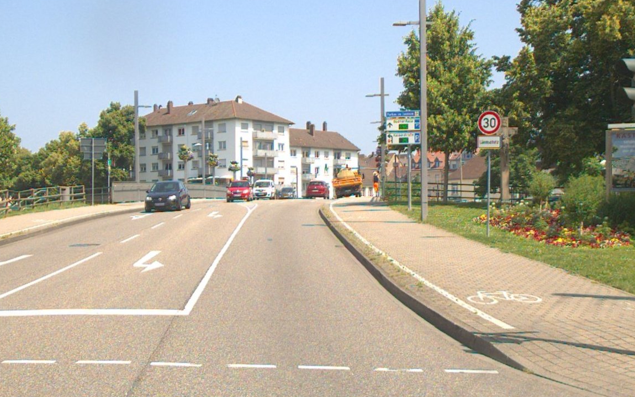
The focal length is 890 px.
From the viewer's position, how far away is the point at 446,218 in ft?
102

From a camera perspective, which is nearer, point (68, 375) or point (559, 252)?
point (68, 375)

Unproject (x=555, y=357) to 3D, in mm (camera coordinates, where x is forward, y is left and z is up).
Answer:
(8911, -2345, -1493)

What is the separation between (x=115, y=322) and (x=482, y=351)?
450cm

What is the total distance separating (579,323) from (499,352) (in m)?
1.72

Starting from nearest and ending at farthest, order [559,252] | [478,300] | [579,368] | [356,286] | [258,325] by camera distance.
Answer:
[579,368]
[258,325]
[478,300]
[356,286]
[559,252]

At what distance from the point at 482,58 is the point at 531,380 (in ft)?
123

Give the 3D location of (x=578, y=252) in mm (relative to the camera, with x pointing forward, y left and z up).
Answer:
(19828, -5706, -1122)

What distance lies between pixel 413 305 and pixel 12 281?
759cm

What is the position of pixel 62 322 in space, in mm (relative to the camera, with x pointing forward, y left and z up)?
(11109, 3214, -1488)

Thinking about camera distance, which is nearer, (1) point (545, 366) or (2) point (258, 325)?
(1) point (545, 366)

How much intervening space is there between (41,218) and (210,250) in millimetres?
15931

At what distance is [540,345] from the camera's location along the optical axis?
9.38 m

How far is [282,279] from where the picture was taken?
53.2 ft

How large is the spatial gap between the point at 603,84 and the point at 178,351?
35.5 m

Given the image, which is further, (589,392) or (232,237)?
(232,237)

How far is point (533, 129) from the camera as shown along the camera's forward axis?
45.1 m

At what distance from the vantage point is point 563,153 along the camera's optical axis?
45291mm

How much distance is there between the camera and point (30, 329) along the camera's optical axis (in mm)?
10503

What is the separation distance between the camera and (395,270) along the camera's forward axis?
660 inches

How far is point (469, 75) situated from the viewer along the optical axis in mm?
42757

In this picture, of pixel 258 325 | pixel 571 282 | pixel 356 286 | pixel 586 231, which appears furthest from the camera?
pixel 586 231

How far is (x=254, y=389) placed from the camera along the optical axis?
749cm
